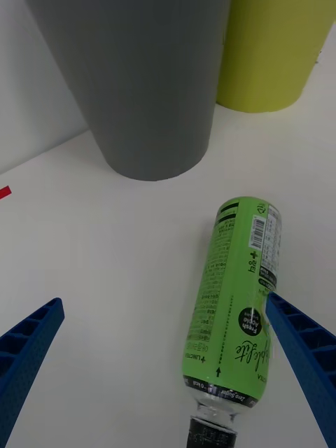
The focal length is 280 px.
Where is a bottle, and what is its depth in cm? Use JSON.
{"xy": [227, 346], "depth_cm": 18.8}
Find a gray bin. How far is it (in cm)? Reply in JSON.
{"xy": [148, 89], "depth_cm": 25.1}
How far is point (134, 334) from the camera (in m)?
0.26
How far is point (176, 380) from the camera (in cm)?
23.2
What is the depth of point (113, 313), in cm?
27.1
